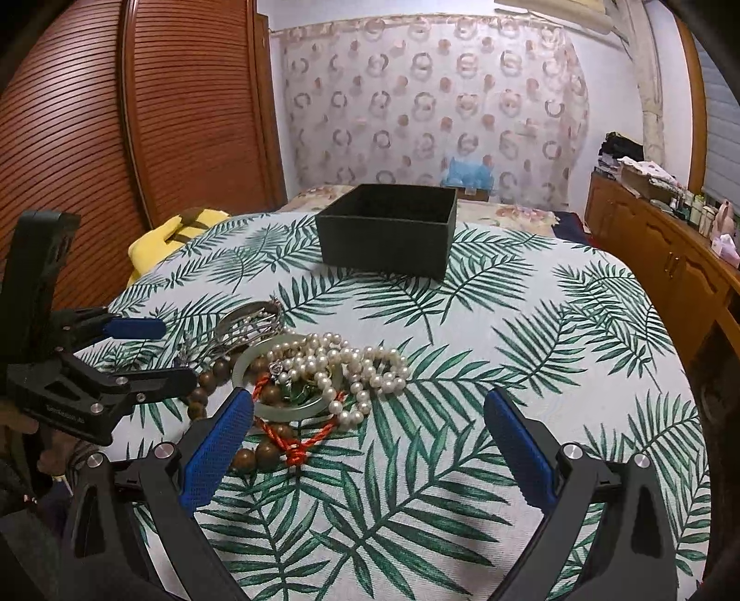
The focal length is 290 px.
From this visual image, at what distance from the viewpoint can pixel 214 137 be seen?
887mm

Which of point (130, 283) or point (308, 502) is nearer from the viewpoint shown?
point (308, 502)

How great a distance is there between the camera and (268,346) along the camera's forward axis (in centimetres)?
19.1

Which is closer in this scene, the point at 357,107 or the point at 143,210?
the point at 143,210

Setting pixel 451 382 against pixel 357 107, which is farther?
pixel 357 107

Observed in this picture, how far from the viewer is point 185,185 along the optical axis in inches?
32.52

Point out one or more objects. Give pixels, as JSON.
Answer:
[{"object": "pearl strand", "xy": [342, 365]}]

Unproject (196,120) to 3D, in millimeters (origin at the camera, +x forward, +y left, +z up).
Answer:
(765, 666, 742)

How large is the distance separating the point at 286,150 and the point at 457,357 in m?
2.45

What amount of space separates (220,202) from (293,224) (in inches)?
34.67

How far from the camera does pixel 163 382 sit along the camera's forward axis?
12.4cm

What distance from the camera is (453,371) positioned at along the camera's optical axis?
0.18 metres

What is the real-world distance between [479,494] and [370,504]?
56 mm

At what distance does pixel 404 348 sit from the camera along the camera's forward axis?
20.0 cm

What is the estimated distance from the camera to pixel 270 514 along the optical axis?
113mm

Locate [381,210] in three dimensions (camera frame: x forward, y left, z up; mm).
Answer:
(361, -17, 135)

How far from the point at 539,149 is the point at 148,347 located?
89.50 inches

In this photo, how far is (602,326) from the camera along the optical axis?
19.3 centimetres
